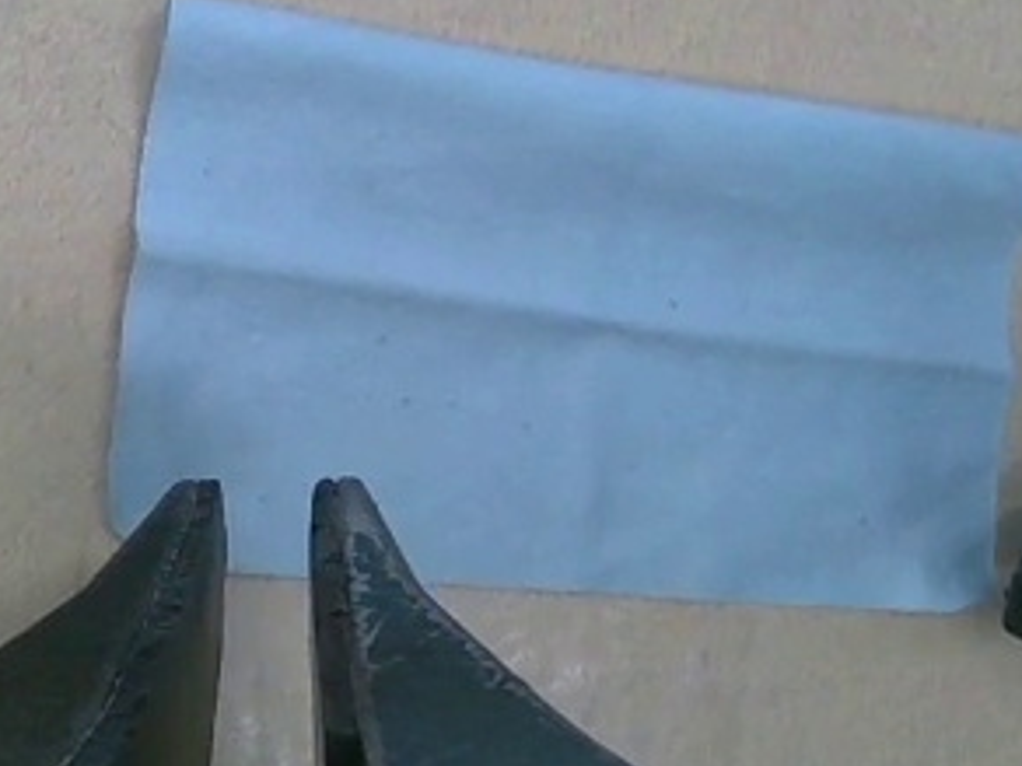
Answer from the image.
1. depth of the light blue cloth at <631, 337>
Report lengths in cm.
18.9 cm
2. Planning a pinch grasp on the light blue cloth at <631, 337>: how wide is it, in cm?
7.0 cm
